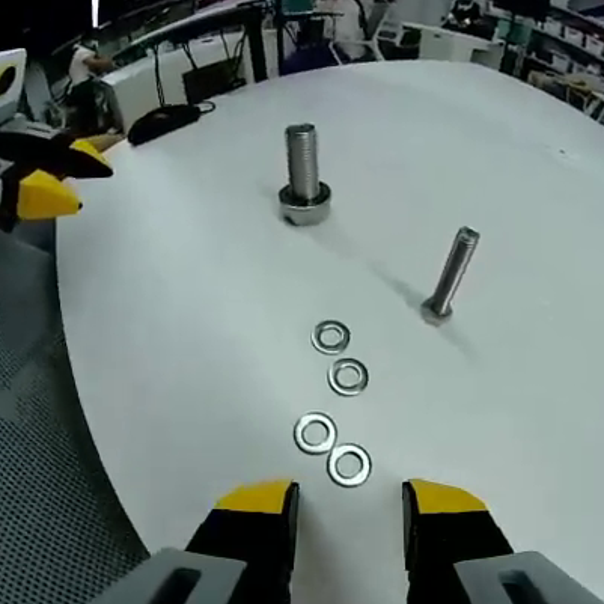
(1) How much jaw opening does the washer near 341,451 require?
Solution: 1.9 centimetres
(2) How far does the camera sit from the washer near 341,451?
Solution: 13.7 centimetres
